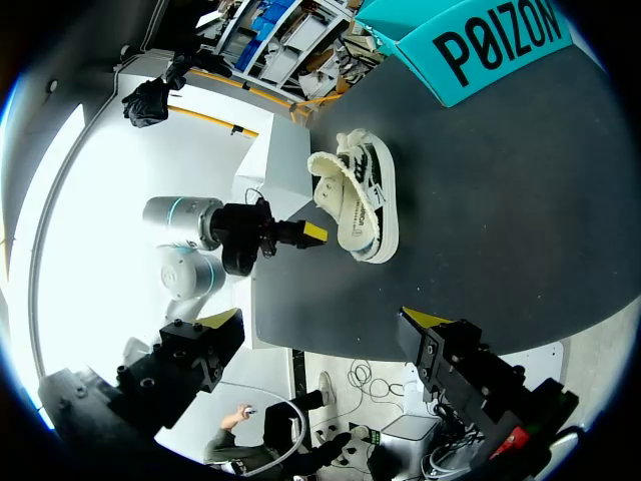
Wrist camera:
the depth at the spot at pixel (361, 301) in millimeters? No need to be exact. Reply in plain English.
The depth is 358 millimetres.
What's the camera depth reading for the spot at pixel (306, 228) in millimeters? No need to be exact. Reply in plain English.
I'd estimate 317 millimetres.
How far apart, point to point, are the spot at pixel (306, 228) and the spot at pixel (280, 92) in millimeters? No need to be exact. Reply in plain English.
Around 2383 millimetres.
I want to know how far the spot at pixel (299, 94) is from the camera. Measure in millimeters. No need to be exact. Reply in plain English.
Looks like 2256 millimetres.
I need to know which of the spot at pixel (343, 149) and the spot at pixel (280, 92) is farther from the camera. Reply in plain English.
It's the spot at pixel (280, 92).
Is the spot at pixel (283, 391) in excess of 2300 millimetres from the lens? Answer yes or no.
no
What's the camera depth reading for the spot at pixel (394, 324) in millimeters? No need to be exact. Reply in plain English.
About 294 millimetres.
